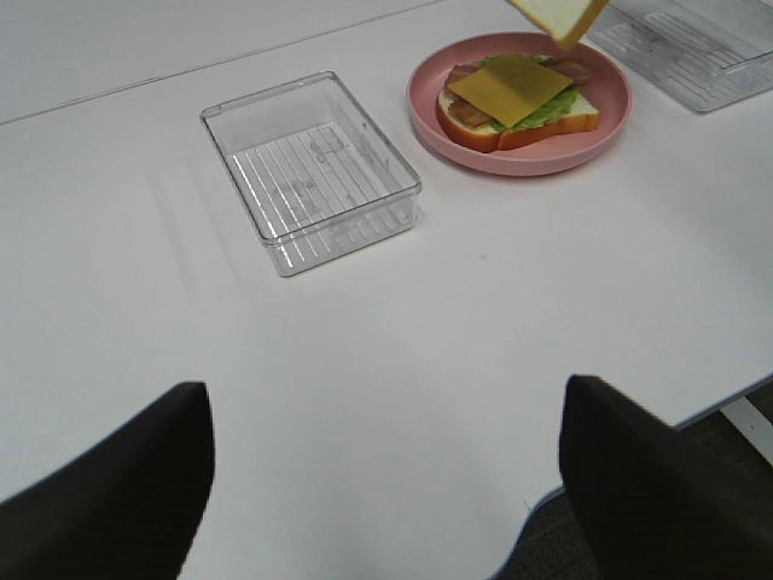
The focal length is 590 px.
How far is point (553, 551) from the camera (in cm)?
105.8
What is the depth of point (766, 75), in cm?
57.9
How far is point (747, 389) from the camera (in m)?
0.39
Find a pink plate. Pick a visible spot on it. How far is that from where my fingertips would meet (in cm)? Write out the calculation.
Where the fingertips would meet: pixel (383, 420), depth: about 12.1 cm
Pink plate: pixel (562, 151), depth: about 54.5 cm
Forward = object depth - fingertip depth = 54.5 - 12.1 = 42.4 cm
Right of the fingertips: about 16.2 cm
Down from the fingertips: about -13.4 cm
Distance = sqrt(forward^2 + right^2 + down^2) = sqrt(42.4^2 + 16.2^2 + (-13.4)^2) = 47.3 cm
